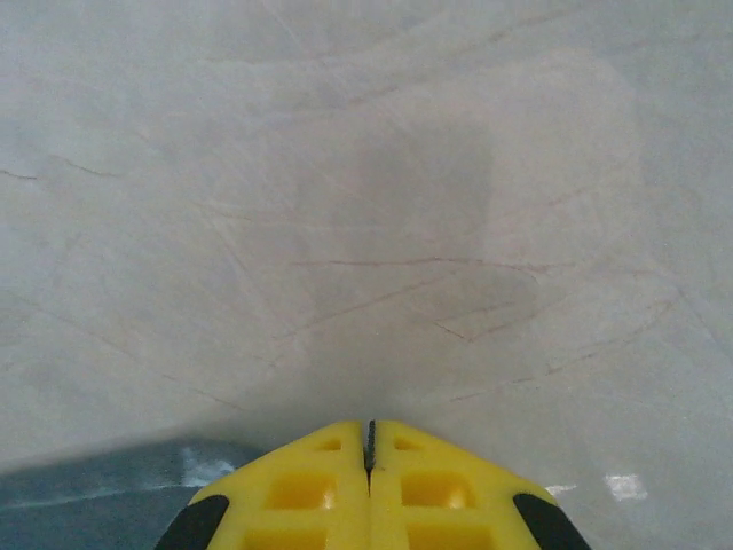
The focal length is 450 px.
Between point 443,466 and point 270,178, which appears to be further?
point 270,178

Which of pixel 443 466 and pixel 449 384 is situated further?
pixel 449 384

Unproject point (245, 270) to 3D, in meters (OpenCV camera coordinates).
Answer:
(-0.026, -0.001, 0.103)

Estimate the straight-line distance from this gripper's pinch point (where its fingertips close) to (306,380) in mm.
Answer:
23

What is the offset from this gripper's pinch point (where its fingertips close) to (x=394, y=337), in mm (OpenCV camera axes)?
(6, -21, 10)

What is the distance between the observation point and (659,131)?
0.087 meters

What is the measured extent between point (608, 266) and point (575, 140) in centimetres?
2.7

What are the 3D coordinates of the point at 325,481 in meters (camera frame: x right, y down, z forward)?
(-0.005, 0.032, 0.069)

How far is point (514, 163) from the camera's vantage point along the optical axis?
0.092 meters

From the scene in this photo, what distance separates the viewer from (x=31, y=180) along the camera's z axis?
0.105 metres

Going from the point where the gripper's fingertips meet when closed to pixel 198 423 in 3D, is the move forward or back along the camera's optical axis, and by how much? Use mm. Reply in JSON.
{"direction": "forward", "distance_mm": 20}

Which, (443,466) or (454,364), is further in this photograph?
(454,364)

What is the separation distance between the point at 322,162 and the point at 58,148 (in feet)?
0.202

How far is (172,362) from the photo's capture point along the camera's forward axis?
11.0 centimetres

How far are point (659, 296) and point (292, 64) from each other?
0.090m

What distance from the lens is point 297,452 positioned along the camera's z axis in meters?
0.076

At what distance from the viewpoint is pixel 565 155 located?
9.0 cm

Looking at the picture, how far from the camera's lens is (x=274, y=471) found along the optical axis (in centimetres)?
7.0

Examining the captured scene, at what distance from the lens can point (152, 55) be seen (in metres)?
0.095

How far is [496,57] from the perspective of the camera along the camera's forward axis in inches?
3.46

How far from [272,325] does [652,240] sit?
0.084 meters

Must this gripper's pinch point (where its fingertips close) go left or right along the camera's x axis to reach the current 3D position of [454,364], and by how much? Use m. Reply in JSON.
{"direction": "right", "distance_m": 0.020}

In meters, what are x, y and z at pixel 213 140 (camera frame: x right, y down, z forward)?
(-0.032, -0.030, 0.098)

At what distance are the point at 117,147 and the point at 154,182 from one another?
0.037 feet

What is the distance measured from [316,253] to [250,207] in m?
0.018
